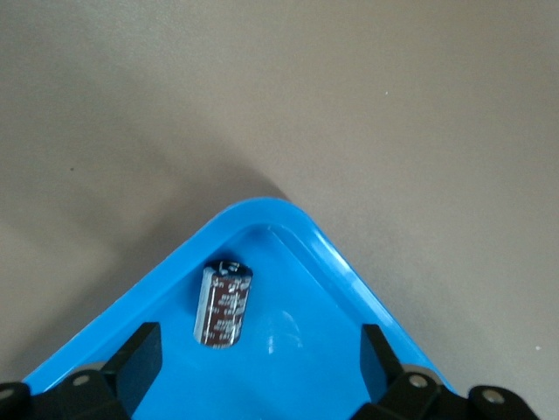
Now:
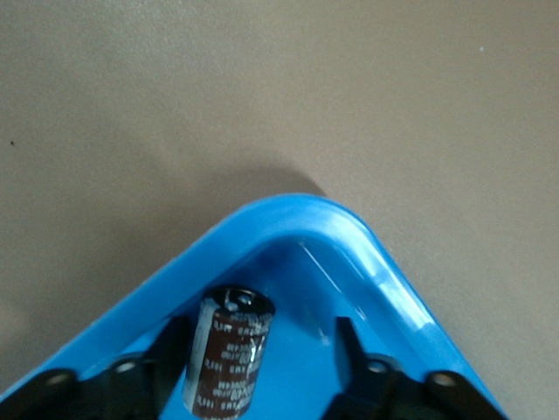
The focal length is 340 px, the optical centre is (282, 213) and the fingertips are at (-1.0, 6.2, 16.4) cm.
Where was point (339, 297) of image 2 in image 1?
[298, 264]
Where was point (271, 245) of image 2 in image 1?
[248, 231]
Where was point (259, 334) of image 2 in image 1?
[243, 289]
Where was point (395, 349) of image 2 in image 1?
[339, 302]
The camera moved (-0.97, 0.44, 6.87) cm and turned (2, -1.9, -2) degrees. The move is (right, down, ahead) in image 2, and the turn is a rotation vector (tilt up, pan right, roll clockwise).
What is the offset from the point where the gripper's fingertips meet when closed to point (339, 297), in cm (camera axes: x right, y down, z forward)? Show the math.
In image 1: (298, 264)
Lens distortion: small
Without the rotation = (298, 264) rotated by (-2, 1.9, 2) degrees = (307, 277)
Disparity in x = 307 − 339 = -32 px
Pixels from centre = 307 − 282 = 25 px
Depth = (focal length × move right − pixels from centre × move ahead) / disparity = (340 × (-0.97) − 25 × 6.87) / (-32) = (-329.8 − 171.75) / (-32) = -501.55 / (-32) = 15.7 cm
Right of the camera = (x − centre x) × depth / focal length = (339 − 282) × 15.7 / 340 = 2.6 cm
Down from the camera = (y − centre y) × depth / focal length = (297 − 213) × 15.7 / 340 = 3.9 cm
From the fingertips = (right, down, depth) − fingertips = (2.6, 3.9, 15.7) − (-1.0, 6.2, 16.4) = (3.6, -2.3, -0.7) cm
Between the fingers? no
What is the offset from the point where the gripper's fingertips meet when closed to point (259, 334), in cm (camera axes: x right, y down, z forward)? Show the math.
In image 1: (243, 289)
Lens distortion: small
Without the rotation = (243, 289) rotated by (-2, 1.9, 2) degrees = (251, 300)
Disparity in y = 300 − 334 = -34 px
Pixels from centre = 300 − 213 = 87 px
Depth = (focal length × move down − pixels from centre × move ahead) / disparity = (340 × 0.44 − 87 × 6.87) / (-34) = (149.6 − 597.69) / (-34) = -448.09 / (-34) = 13.2 cm
Right of the camera = (x − centre x) × depth / focal length = (259 − 282) × 13.2 / 340 = -0.9 cm
Down from the camera = (y − centre y) × depth / focal length = (334 − 213) × 13.2 / 340 = 4.7 cm
From the fingertips = (right, down, depth) − fingertips = (-0.9, 4.7, 13.2) − (-1.0, 6.2, 16.4) = (0.1, -1.5, -3.2) cm
Between the fingers? maybe
